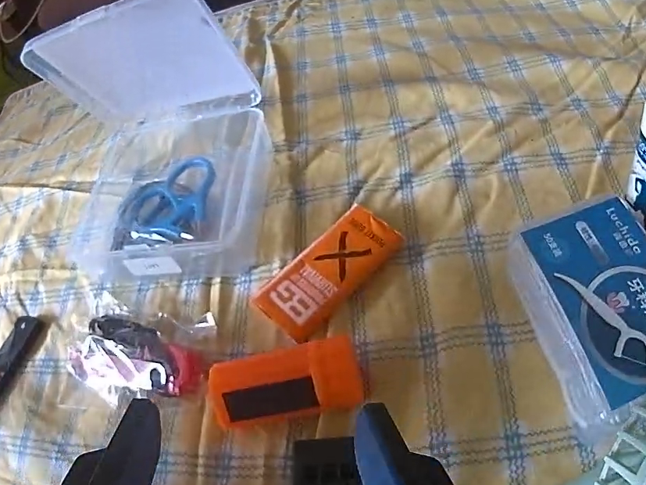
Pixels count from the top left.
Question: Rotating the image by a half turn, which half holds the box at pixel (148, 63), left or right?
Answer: Right

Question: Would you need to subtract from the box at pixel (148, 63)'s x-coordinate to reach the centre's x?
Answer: No

